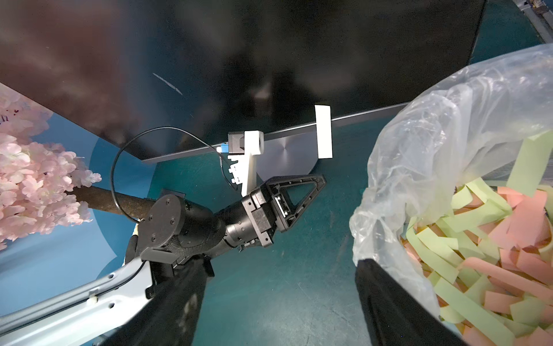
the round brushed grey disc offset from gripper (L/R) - Right by 3.1 cm
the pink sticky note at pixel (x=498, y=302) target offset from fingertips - Right by 24.0 cm, down by 13.0 cm, forward by 6.5 cm
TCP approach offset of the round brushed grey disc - 40.8 cm
